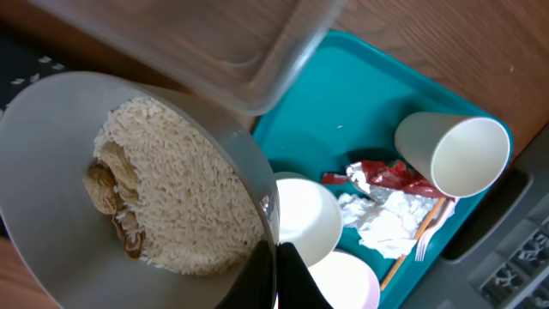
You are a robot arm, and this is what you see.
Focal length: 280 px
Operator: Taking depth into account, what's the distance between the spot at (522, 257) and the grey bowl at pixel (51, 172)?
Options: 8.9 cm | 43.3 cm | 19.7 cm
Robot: 43.3 cm
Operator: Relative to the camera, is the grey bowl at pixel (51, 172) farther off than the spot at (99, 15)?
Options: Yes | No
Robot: No
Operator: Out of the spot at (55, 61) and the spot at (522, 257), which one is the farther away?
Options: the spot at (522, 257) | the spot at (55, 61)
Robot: the spot at (522, 257)
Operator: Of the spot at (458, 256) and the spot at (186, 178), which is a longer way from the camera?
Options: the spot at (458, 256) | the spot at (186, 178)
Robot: the spot at (458, 256)
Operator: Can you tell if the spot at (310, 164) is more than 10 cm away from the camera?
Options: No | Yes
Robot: Yes
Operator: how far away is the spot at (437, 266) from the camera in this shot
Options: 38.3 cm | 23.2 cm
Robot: 38.3 cm
